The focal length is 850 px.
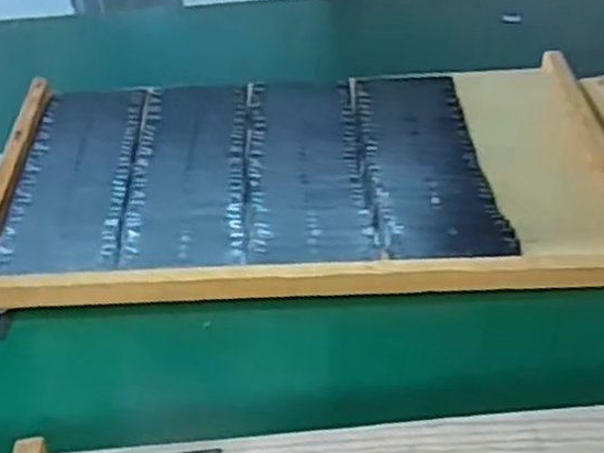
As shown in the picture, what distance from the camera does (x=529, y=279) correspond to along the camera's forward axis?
57.2 cm

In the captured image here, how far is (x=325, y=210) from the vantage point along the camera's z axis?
65.1 cm

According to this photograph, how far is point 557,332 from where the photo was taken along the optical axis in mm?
556

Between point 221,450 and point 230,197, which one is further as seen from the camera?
point 230,197

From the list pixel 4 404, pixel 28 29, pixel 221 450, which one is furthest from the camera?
pixel 28 29

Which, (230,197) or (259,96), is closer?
(230,197)

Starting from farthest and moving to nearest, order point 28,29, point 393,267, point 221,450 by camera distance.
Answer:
1. point 28,29
2. point 393,267
3. point 221,450

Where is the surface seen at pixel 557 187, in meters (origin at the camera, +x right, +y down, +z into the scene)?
(0.197, -0.030, 0.665)

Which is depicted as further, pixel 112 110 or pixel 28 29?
pixel 28 29

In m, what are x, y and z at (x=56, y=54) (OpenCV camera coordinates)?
(-0.331, -0.232, 1.141)

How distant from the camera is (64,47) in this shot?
45.55 inches

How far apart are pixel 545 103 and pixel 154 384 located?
41.6 cm

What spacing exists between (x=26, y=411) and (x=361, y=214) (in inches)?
11.01

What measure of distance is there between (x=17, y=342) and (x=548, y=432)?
0.35 m

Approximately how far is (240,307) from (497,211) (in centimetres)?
21.1

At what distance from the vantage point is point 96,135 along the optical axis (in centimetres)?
74.5

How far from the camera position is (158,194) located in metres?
0.67

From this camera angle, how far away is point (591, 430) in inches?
18.54

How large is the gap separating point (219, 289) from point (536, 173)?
27.5 cm

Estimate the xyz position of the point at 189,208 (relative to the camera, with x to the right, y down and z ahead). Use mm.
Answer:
(-88, -14, 658)

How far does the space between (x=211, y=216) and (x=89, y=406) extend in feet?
0.58

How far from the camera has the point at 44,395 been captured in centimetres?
54.1

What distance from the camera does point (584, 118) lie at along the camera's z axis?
0.72 m
